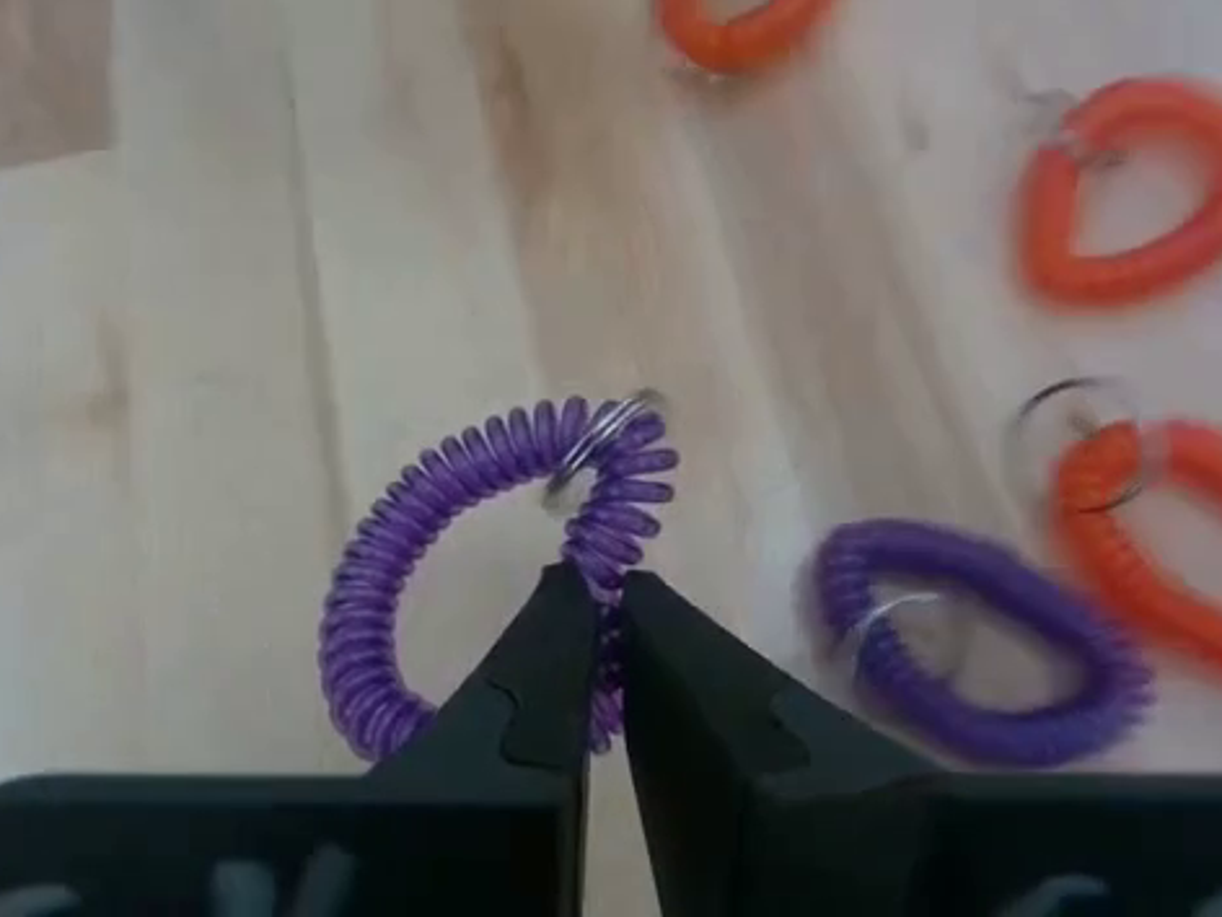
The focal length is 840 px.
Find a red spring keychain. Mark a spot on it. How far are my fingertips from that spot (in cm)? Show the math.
Where the fingertips would meet: pixel (605, 600), depth: about 10.9 cm
Red spring keychain: pixel (1137, 110), depth: about 18.0 cm
Ahead = object depth - fingertip depth = 18.0 - 10.9 = 7.1 cm
Right of the fingertips: about 12.2 cm
Down from the fingertips: about -9.4 cm
Straight-line distance = sqrt(ahead^2 + right^2 + down^2) = sqrt(7.1^2 + 12.2^2 + (-9.4)^2) = 17.0 cm
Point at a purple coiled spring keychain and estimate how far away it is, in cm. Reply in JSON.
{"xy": [529, 449], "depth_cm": 11.8}
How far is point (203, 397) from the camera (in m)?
0.176
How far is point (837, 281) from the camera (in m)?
0.176
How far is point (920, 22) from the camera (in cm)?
19.6
